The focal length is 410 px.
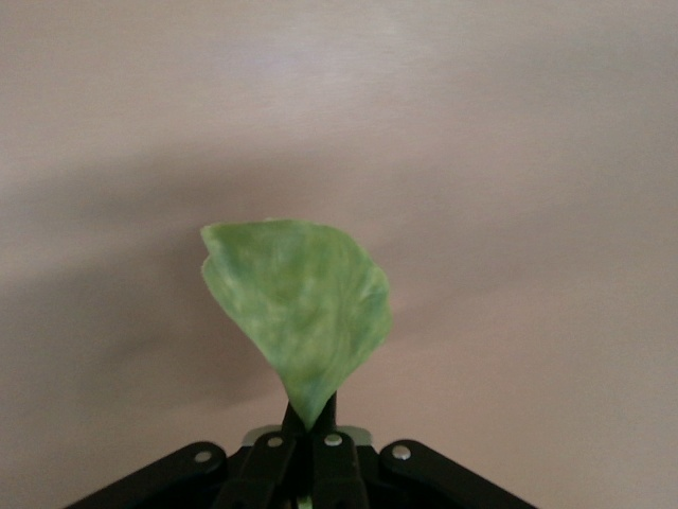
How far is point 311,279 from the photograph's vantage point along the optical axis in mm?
146

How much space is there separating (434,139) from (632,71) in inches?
4.56

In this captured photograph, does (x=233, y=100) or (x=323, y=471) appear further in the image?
(x=233, y=100)

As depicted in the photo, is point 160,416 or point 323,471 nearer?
point 323,471

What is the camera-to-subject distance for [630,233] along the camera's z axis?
0.251 meters

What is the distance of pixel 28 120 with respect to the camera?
0.598 feet

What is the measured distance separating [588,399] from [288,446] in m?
0.261

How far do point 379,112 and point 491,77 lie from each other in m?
0.061

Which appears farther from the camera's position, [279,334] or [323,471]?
[279,334]

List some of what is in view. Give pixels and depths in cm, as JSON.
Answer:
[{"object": "leaf", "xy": [302, 313], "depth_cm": 14.6}]

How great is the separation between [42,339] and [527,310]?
0.277m

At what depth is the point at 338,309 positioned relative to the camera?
15.0 centimetres

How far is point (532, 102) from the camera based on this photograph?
216 mm

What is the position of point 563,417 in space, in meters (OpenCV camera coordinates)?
(0.157, 0.114, 0.289)

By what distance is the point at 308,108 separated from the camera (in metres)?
0.199

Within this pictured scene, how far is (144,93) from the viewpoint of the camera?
0.186 meters

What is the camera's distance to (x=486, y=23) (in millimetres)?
201

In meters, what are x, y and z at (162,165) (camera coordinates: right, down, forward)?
(-0.086, -0.043, 0.197)
